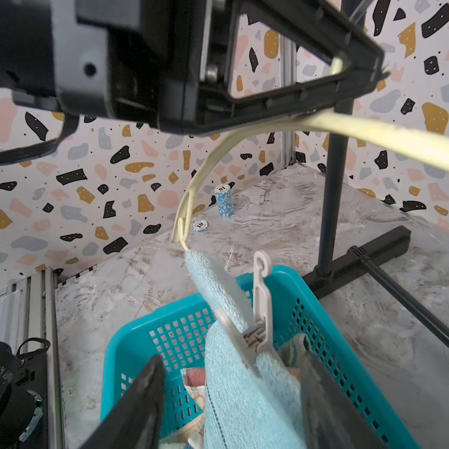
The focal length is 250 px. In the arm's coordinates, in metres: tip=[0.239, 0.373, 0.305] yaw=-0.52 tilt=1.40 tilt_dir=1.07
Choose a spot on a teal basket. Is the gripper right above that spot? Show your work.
Teal basket: at (169, 332)
Going straight down, the gripper lands: below the picture
Gap right in the picture ≈ -0.116 m
Gap up in the picture ≈ 0.144 m
Picture right, in the arm's axes = (cos(yaw), sin(yaw)) = (cos(-0.52), sin(-0.52)) = (0.868, -0.497)
Picture up, in the arm's axes = (-sin(yaw), cos(yaw)) = (0.497, 0.868)
Move = gap right · picture right + gap up · picture up = -0.116 · (0.868, -0.497) + 0.144 · (0.497, 0.868) = (-0.029, 0.183) m
Target = tip + move = (0.239, 0.373) + (-0.029, 0.183) = (0.210, 0.556) m
Length of the move = √((-0.029)² + 0.183²) = 0.185 m
Lined up (within 0.02 m)? 0.185 ≥ 0.02, so no
